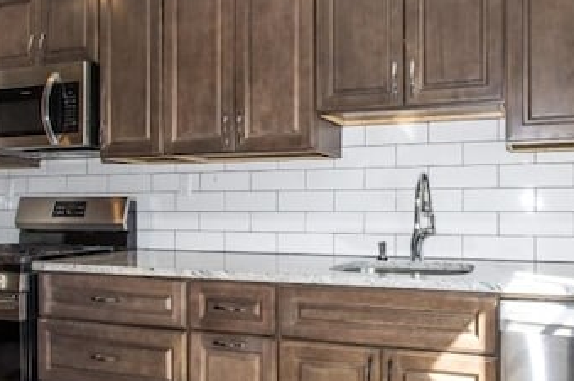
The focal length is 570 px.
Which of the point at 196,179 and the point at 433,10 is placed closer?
the point at 433,10

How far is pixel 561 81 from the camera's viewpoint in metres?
1.93

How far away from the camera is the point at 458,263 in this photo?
2.30m

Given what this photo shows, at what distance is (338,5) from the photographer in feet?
7.62

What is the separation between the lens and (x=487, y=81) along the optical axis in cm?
205

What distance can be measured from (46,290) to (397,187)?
157 centimetres

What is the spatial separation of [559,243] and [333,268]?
0.95m

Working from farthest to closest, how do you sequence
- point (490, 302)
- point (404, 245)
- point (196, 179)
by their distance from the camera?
point (196, 179) → point (404, 245) → point (490, 302)

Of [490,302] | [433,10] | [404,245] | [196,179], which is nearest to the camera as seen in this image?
[490,302]

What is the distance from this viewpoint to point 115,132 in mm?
2812

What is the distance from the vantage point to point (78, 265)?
2511mm

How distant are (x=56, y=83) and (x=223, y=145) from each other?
90cm

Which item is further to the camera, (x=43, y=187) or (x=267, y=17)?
(x=43, y=187)

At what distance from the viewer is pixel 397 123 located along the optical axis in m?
2.55

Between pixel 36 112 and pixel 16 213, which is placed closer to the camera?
pixel 36 112

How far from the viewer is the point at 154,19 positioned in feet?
8.94

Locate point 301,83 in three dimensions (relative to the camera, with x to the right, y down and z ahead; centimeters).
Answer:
(7, -44, 240)

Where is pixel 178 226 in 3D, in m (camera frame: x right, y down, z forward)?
(-0.56, 0.19, 3.11)

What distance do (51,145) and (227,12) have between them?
1.06 meters

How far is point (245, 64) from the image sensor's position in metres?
2.51

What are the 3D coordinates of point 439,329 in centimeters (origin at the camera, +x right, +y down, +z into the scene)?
(50, 46, 181)

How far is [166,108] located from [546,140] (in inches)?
64.7

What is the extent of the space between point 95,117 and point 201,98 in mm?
582
